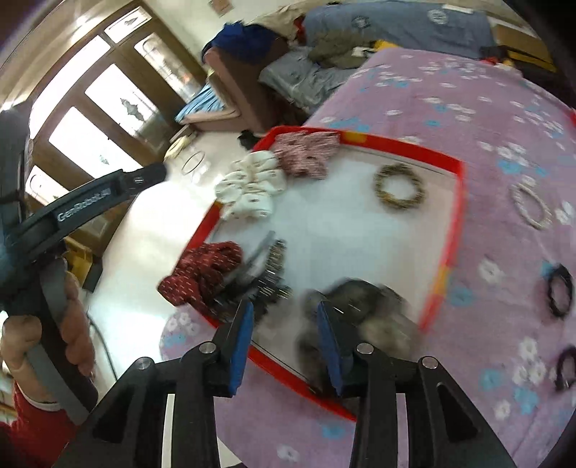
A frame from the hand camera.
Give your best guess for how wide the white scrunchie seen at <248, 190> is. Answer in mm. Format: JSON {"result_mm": 86}
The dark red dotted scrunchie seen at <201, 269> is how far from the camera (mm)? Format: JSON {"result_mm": 217}
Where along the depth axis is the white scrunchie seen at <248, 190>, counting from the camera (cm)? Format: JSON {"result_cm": 25.3}
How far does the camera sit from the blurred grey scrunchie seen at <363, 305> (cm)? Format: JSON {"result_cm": 13.2}
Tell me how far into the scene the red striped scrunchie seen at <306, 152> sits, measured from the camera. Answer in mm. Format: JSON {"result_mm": 236}
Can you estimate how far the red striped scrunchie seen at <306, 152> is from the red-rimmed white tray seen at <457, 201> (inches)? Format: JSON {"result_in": 6.9}
